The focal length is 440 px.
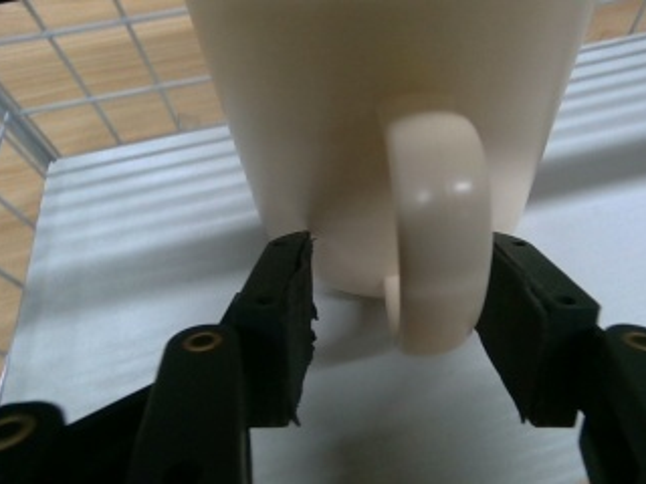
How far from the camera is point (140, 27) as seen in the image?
0.257m

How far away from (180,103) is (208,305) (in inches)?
4.55

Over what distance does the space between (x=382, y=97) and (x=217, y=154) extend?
110 millimetres

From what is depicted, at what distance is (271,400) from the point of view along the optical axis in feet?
0.239

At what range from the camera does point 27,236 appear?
181mm

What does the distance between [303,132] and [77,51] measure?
0.229 meters

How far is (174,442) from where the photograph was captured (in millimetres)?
49

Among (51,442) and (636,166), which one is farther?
(636,166)

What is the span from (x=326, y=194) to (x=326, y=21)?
37 mm

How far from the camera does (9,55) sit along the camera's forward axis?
255mm

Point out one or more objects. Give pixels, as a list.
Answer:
- cream mug (378, 130)

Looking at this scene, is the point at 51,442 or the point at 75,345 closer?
the point at 51,442

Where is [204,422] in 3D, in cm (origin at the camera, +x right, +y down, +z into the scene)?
(-1.4, 2.1, 5.1)

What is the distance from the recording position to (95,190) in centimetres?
16.9

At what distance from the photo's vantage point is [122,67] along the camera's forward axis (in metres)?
0.238

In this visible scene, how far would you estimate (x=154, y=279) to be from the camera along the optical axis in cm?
14.5

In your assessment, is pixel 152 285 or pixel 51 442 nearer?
pixel 51 442

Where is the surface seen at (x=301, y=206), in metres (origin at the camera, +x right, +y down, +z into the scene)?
(-0.004, -0.007, 0.093)
